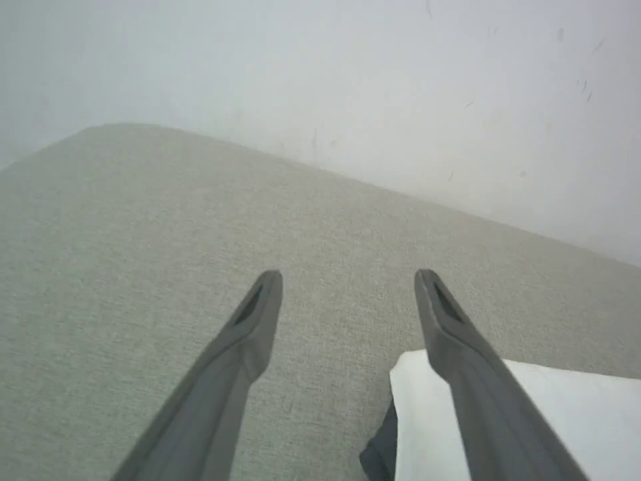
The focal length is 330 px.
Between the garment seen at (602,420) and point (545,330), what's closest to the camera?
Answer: garment seen at (602,420)
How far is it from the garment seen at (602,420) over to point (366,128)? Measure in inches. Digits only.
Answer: 20.0
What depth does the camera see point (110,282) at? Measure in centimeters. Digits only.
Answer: 24.8
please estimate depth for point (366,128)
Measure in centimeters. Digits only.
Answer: 57.7
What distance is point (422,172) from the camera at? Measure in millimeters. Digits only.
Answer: 608
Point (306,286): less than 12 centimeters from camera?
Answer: no
